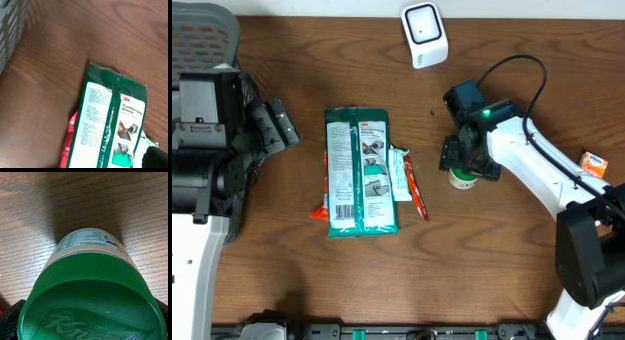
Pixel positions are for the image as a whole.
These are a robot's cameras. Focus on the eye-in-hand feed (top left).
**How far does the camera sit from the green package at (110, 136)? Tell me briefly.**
Roughly 35.8 cm from the viewpoint.

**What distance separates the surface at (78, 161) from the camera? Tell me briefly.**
Around 32.5 cm.

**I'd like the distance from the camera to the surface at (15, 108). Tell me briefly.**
Depth: 36.1 cm.

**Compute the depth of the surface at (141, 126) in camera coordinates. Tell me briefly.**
Depth: 39.6 cm.

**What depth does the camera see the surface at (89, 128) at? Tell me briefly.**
Roughly 35.1 cm from the viewpoint.

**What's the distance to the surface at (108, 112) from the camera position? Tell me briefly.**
37.0 cm from the camera.

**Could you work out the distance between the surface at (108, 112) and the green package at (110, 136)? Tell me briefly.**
Approximately 4.4 cm.

